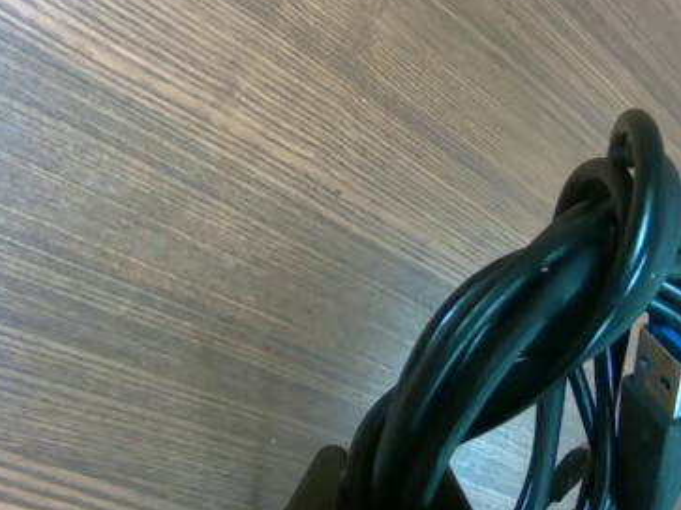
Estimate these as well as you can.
Point [426, 169] lies at roughly 26.6cm from the camera.
Point [404, 25] appears at a camera distance of 25.7cm.
In camera coordinates, point [469, 158] has a depth of 27.7cm.
The scene depth at point [128, 240] is 21.3cm.
The nearer to the camera, of point [151, 482] and point [398, 171], is point [151, 482].
From the lens, point [314, 27] is about 23.9cm away.
